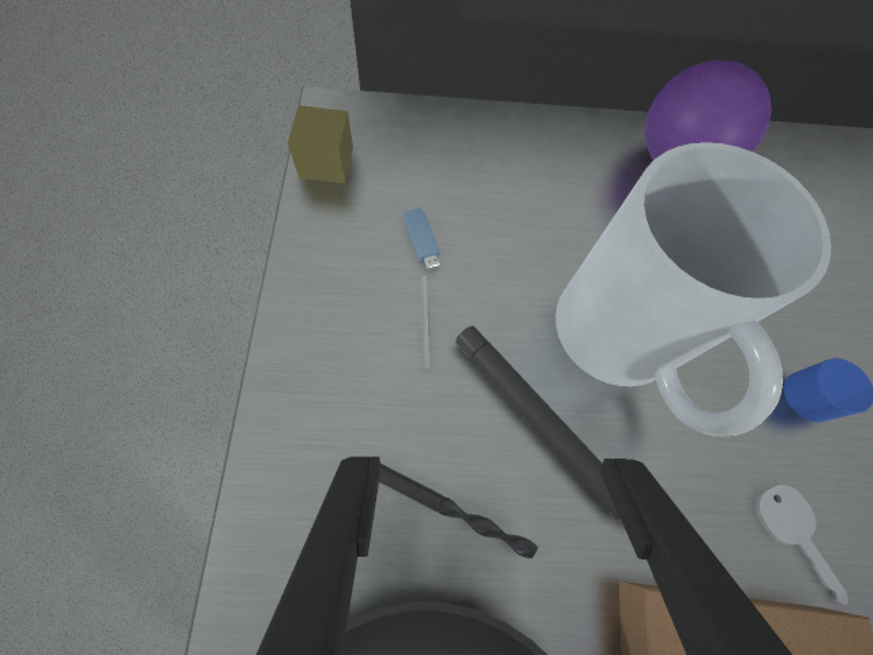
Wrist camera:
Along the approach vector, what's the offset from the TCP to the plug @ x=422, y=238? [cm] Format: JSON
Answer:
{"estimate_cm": 18.2}
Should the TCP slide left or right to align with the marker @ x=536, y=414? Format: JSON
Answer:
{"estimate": "right"}
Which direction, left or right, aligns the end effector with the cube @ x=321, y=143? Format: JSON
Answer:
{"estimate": "left"}
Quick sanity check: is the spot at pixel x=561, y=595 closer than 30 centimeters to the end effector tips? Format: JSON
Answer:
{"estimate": true}
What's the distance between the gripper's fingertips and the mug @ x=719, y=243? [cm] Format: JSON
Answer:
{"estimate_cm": 17.8}
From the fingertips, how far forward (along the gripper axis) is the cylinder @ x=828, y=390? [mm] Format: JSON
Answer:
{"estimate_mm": 107}
